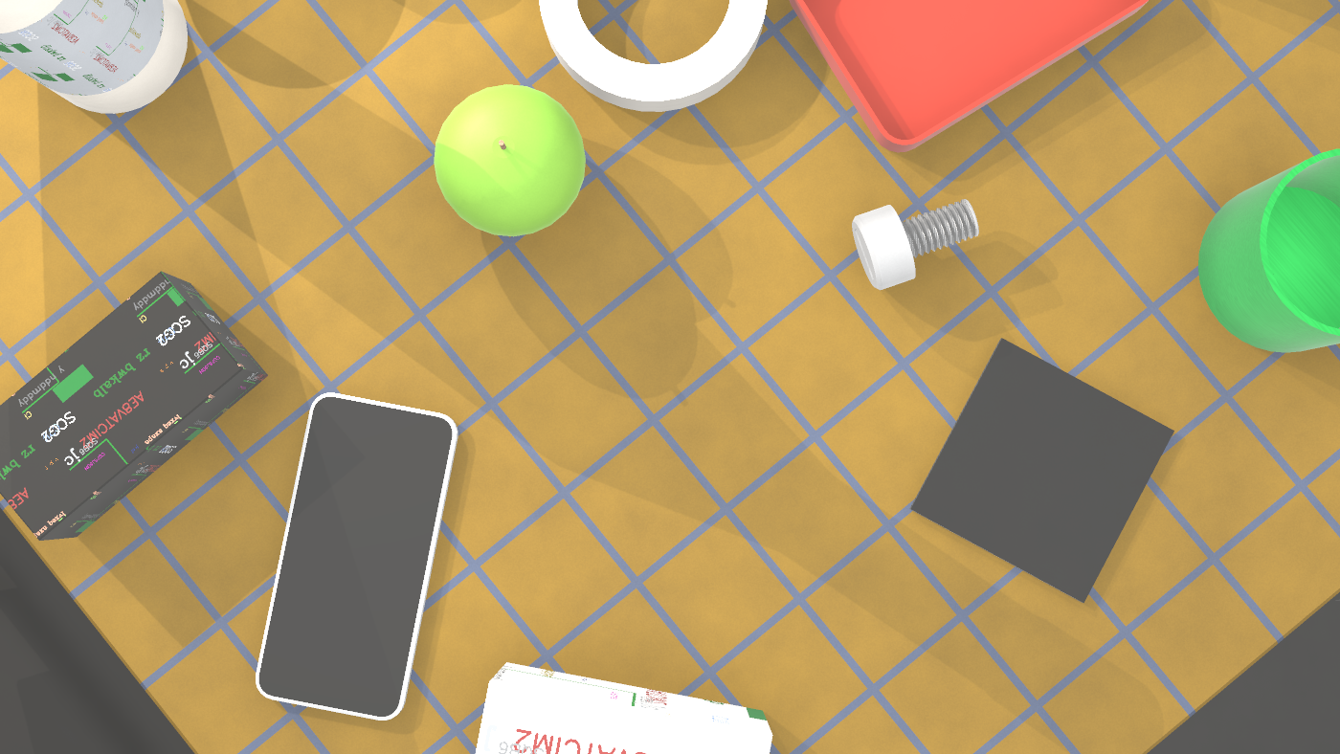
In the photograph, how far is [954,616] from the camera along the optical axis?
32.60 inches

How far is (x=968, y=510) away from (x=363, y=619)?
29.9 centimetres

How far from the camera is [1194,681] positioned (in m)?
0.826

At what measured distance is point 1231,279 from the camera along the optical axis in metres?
0.794

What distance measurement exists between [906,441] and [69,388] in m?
0.399

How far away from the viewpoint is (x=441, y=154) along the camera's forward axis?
789mm

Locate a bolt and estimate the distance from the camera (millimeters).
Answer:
(907, 239), 801 millimeters

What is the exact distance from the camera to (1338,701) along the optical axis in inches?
58.28

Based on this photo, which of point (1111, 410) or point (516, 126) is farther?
point (1111, 410)

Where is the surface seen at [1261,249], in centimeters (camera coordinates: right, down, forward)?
(26.3, -5.7, 75.1)

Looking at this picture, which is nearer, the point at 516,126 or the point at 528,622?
the point at 516,126

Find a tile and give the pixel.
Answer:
(1041, 470)

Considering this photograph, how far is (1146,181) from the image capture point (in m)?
0.841

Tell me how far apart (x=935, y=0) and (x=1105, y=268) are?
158mm

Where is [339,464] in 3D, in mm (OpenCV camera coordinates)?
(-161, 43, 824)

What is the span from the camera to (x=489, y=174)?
0.776m

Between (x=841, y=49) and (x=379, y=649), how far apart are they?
373 mm

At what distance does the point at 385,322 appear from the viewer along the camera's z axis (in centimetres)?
83.7
